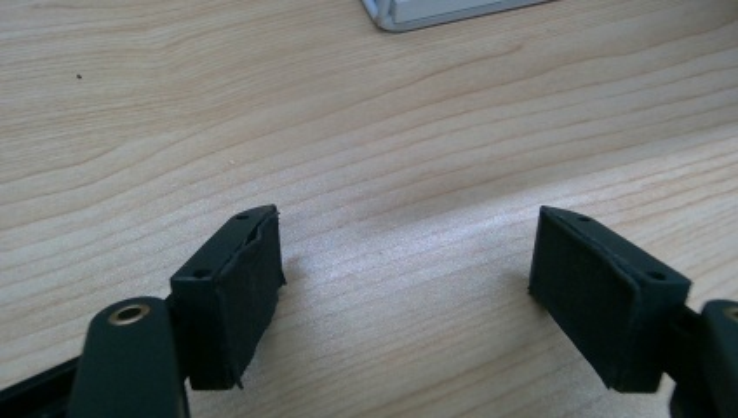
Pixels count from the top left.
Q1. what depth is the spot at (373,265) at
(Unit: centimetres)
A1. 10.8 centimetres

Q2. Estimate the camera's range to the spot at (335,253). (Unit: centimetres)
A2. 11.0 centimetres

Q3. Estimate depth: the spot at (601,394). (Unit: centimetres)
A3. 9.2 centimetres

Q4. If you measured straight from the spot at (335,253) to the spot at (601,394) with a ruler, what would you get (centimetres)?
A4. 7.7 centimetres

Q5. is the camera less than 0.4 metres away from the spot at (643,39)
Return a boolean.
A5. true

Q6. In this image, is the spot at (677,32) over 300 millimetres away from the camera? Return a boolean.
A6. false

